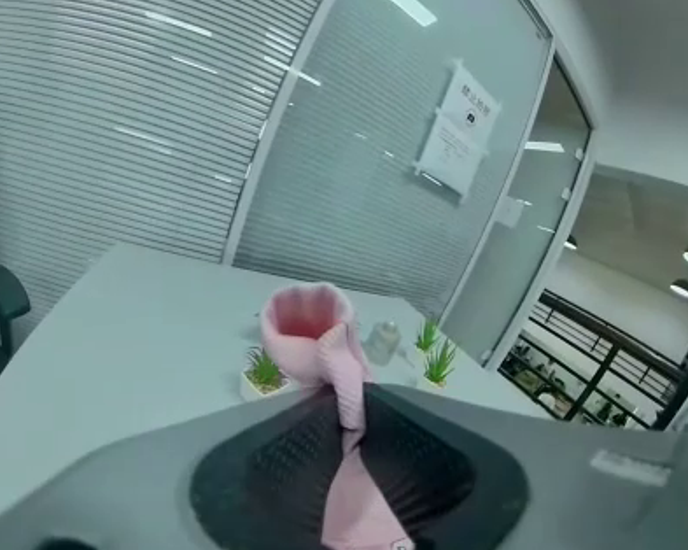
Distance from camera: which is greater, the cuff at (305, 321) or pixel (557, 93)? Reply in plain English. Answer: Pixel (557, 93), it's more distant.
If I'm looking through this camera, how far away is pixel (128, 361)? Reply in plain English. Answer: Looks like 308 millimeters.
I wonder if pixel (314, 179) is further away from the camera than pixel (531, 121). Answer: no
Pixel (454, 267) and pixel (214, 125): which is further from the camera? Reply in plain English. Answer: The more distant is pixel (454, 267).
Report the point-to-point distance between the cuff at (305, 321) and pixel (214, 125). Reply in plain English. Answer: 738 millimeters
